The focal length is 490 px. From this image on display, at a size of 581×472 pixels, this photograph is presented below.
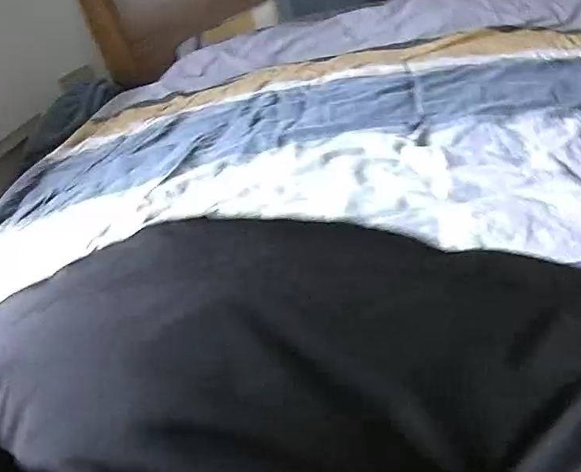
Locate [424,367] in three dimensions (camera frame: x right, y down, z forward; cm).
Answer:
(3.5, 3.3, 11.8)

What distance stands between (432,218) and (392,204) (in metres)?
0.052

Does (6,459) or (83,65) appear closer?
(6,459)

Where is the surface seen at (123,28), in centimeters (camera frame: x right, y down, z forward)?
(-60.4, -79.4, 160.5)

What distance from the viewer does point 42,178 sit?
1.103 metres

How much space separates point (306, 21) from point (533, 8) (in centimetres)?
61.1

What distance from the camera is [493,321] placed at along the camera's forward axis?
12.5cm

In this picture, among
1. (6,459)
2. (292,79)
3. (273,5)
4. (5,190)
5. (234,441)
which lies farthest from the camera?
(5,190)

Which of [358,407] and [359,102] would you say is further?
[359,102]

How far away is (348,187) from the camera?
525 mm

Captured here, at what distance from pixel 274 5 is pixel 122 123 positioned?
60.0 cm

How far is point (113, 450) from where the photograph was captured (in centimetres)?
11.5

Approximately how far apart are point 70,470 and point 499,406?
4.79 inches

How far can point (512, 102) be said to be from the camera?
0.629 meters

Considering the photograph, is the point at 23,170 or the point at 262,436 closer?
the point at 262,436

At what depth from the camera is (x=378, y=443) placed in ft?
0.355

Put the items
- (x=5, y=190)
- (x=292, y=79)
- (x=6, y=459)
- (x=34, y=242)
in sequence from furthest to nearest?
(x=5, y=190) > (x=292, y=79) > (x=34, y=242) > (x=6, y=459)

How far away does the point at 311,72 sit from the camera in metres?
1.059

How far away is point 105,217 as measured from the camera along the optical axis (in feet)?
2.259

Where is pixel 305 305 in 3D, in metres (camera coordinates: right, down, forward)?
(0.004, 0.019, 0.132)

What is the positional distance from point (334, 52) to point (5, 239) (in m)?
0.866

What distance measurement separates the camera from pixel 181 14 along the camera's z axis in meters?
1.549

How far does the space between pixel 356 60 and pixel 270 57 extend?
27.3 centimetres
